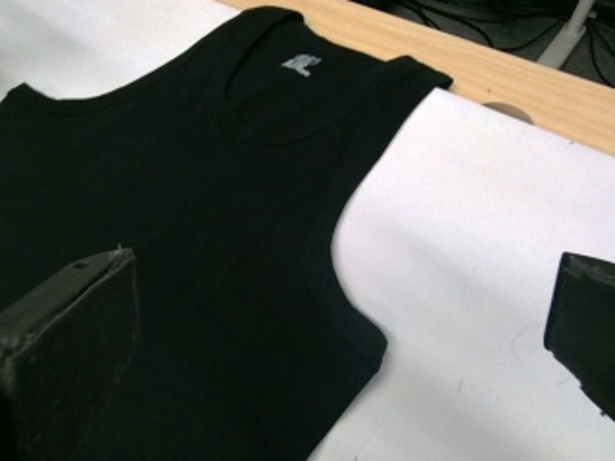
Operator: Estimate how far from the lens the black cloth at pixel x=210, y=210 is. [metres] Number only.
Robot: 0.27
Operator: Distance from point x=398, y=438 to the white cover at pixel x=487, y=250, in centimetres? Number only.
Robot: 12
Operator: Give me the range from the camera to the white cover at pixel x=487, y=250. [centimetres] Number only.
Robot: 24
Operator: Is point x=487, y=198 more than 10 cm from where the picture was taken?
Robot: yes
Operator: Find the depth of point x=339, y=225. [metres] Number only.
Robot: 0.26
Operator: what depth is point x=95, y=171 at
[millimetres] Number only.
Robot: 296
